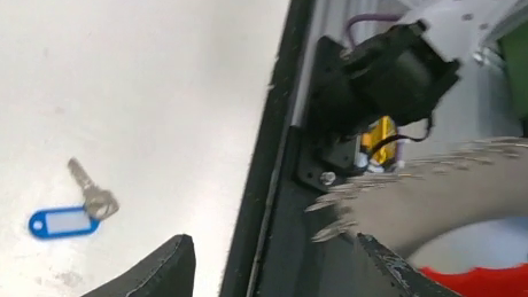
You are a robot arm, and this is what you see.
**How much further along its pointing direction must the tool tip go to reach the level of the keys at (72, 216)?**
Around 5.3 inches.

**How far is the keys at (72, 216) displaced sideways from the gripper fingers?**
Left by 6.0 inches.

